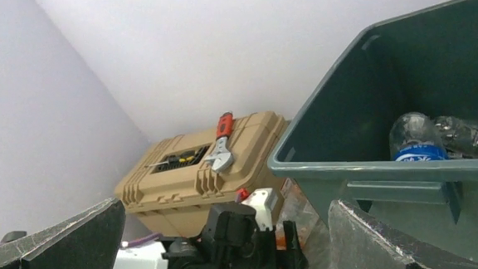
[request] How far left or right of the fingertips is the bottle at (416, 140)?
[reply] 8.8 in right
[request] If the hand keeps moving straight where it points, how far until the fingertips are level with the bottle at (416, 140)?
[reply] around 9.0 in
